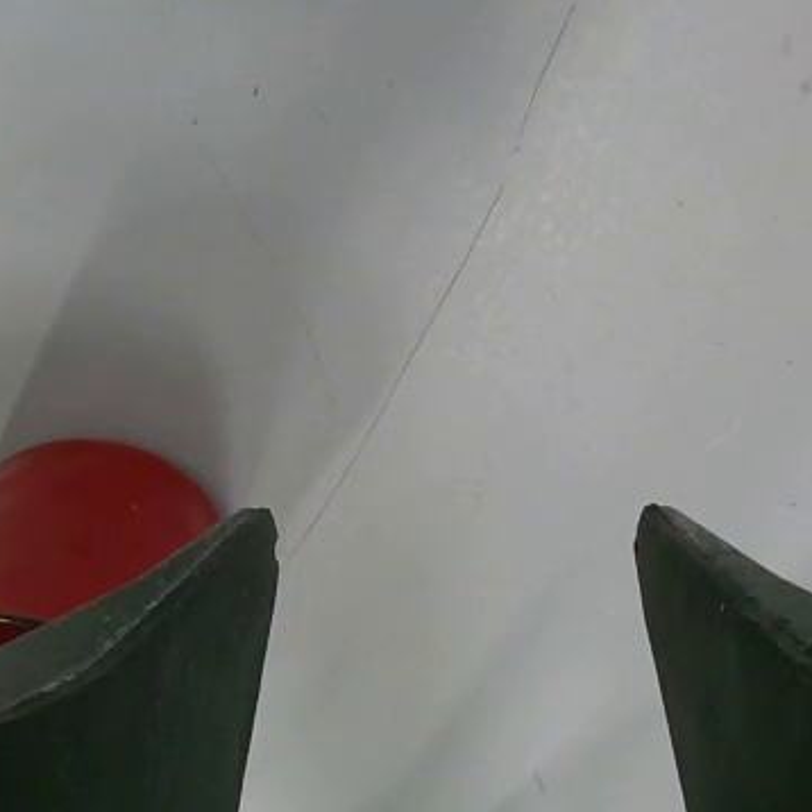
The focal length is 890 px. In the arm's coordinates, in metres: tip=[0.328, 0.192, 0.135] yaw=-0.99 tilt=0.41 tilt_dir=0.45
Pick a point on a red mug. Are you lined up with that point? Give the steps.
Red mug: at (66, 522)
Spot straight below the gripper: (436, 287)
Offset right in the image ≈ -0.098 m
Offset up in the image ≈ -0.044 m
Image right, in the arm's axes = (cos(yaw), sin(yaw)) = (cos(-0.99), sin(-0.99)) = (0.549, -0.836)
Image up, in the arm's axes = (-sin(yaw), cos(yaw)) = (0.836, 0.549)
Move = offset right · image right + offset up · image up = -0.098 · (0.549, -0.836) + (-0.044) · (0.836, 0.549) = (-0.091, 0.058) m
Goal = tip + move = (0.328, 0.192) + (-0.091, 0.058) = (0.237, 0.250) m
Distance to move = √((-0.091)² + 0.058²) = 0.108 m
Lined up (within 0.02 m)? 0.108 ≥ 0.02, so no
